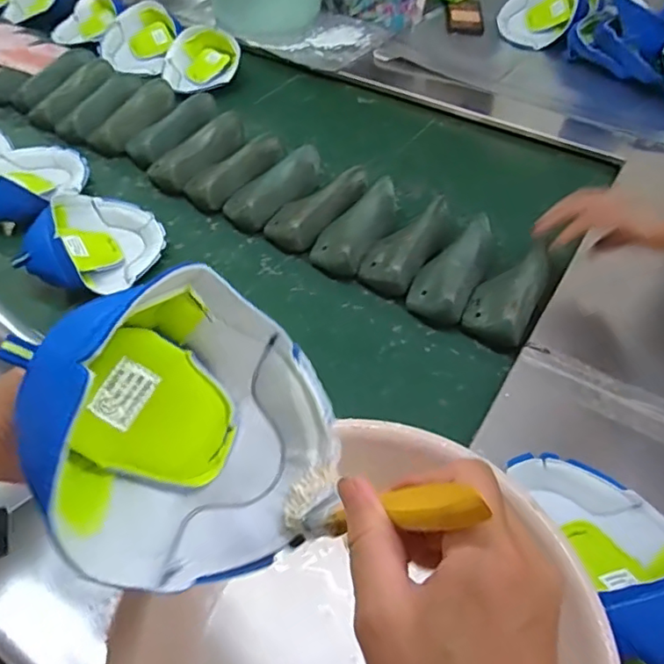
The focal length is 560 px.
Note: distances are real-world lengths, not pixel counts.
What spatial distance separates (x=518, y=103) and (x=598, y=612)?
1038 mm

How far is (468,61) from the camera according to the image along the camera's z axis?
1209 millimetres

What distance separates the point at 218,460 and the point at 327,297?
48.3 cm

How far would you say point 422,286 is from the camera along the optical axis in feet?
2.461

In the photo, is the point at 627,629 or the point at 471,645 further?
the point at 627,629

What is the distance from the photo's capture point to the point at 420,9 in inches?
50.73

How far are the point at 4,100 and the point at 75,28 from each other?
0.320m

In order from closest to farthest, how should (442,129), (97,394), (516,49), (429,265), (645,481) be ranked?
1. (97,394)
2. (645,481)
3. (429,265)
4. (442,129)
5. (516,49)

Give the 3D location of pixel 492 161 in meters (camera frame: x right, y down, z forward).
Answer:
(0.290, -0.309, 1.016)

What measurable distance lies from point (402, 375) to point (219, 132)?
1.797 feet

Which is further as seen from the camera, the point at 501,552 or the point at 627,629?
the point at 627,629

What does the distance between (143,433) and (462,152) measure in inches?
35.09

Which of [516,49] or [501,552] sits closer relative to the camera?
[501,552]

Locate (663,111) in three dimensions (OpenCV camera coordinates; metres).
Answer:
(0.626, -0.417, 1.060)

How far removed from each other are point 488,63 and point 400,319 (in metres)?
0.751

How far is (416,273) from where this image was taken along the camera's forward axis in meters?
0.772

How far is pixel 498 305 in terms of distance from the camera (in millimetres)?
707

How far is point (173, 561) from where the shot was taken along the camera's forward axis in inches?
10.99

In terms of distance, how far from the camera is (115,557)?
0.871 feet

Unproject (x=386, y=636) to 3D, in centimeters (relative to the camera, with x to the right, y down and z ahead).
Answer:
(2.0, 11.1, 20.5)

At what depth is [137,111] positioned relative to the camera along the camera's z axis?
979mm

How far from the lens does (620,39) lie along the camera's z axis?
3.430ft

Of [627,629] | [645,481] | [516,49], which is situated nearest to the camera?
[627,629]
